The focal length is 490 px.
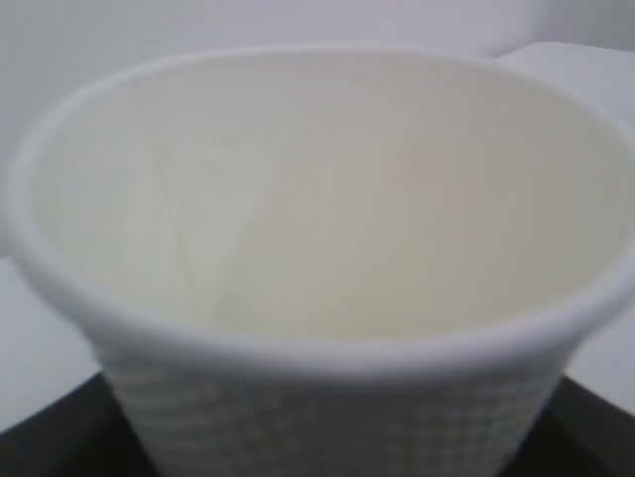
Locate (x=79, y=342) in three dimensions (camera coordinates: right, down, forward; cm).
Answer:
(-9.2, 4.6, 19.0)

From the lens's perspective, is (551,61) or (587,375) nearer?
(587,375)

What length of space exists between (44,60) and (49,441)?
21.9 centimetres

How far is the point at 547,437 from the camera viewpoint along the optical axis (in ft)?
0.24

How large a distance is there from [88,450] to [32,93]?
0.22 m

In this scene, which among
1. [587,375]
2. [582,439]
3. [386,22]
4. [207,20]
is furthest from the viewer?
[386,22]

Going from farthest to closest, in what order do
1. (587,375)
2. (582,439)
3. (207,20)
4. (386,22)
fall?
1. (386,22)
2. (207,20)
3. (587,375)
4. (582,439)

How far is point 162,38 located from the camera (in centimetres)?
27.4

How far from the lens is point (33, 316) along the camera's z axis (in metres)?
0.20

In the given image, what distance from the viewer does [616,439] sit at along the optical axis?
0.07 m

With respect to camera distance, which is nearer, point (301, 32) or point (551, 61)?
point (301, 32)

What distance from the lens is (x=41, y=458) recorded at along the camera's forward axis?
0.06m

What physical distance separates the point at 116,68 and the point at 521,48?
520mm

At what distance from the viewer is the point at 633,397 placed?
16.5cm

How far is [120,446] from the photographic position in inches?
2.94

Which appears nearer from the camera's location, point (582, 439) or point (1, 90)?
point (582, 439)

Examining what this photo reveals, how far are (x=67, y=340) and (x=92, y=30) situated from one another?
15.2 centimetres

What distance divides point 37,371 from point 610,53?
641mm

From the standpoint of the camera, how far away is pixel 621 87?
455mm

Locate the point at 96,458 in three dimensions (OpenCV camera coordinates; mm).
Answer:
(-31, 33, 69)

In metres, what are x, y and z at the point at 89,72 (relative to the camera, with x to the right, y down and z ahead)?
(-0.117, -0.077, 0.253)

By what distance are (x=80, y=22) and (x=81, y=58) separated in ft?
0.06

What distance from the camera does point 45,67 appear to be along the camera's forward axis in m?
0.24
